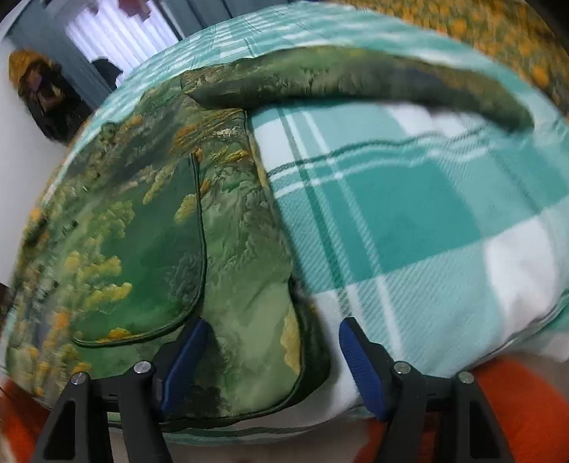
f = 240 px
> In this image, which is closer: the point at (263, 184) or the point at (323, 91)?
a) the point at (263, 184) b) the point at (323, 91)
a)
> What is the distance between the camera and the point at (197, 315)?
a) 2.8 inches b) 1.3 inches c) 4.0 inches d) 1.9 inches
c)
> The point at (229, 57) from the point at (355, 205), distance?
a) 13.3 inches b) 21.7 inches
b)
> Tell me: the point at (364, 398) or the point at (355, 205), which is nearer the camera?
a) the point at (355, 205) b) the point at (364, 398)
b)
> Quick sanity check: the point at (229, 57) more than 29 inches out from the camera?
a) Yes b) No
b)
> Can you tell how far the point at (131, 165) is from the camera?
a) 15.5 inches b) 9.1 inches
b)
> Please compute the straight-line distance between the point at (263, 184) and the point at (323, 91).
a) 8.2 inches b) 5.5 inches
b)
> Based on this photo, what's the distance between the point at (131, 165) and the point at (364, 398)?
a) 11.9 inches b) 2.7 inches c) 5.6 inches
a)
